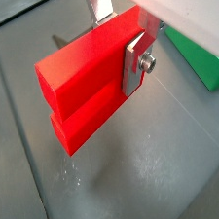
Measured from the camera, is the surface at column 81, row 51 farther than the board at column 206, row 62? Nope
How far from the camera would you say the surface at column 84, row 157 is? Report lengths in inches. Around 9.5in
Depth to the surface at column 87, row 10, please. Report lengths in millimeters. Around 402mm
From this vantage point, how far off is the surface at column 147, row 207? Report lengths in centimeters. Around 20.8cm
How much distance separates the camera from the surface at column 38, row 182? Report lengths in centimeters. Around 23.0cm
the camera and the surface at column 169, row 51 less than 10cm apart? Nope
